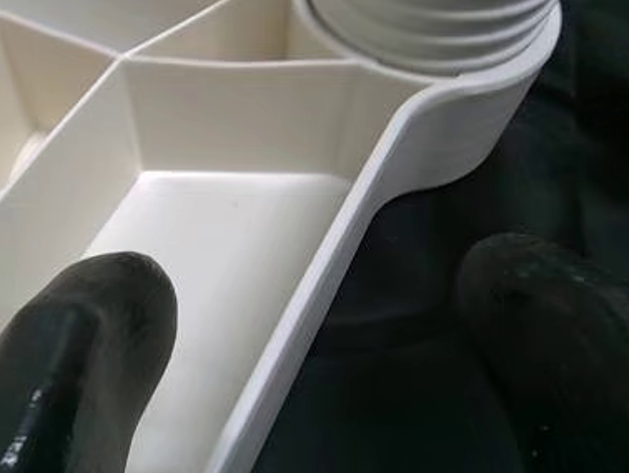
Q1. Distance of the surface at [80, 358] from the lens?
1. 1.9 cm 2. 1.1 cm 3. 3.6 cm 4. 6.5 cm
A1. 4

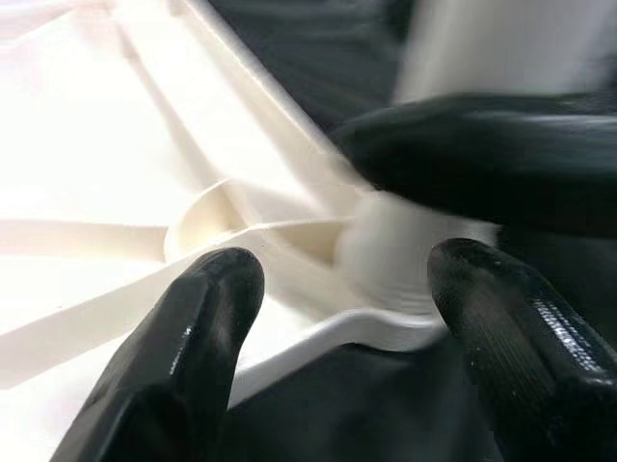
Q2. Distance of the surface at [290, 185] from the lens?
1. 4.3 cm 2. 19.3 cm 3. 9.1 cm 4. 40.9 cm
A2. 2

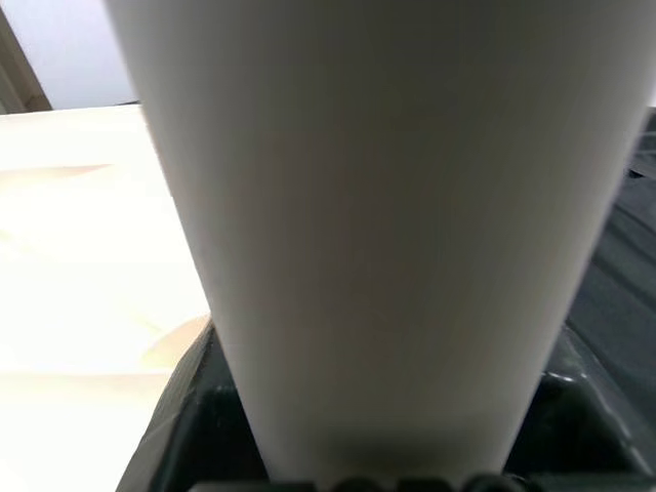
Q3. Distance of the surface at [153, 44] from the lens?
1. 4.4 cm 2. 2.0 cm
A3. 1

